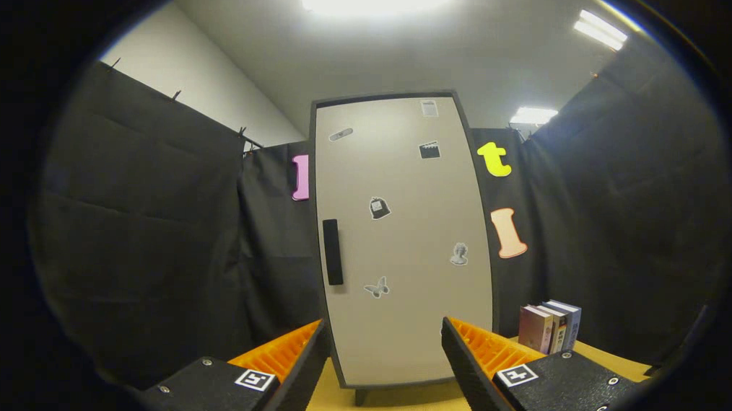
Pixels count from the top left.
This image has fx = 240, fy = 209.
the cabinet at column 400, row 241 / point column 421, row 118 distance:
33.4 cm
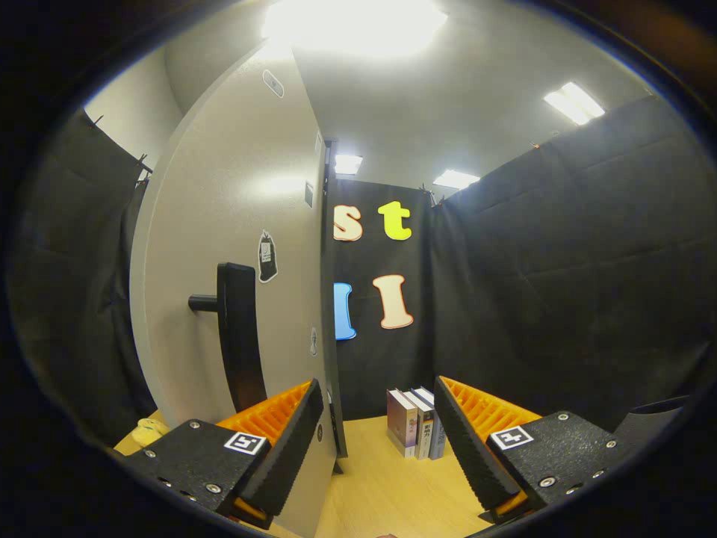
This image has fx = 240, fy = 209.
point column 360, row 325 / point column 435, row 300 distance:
43.9 cm
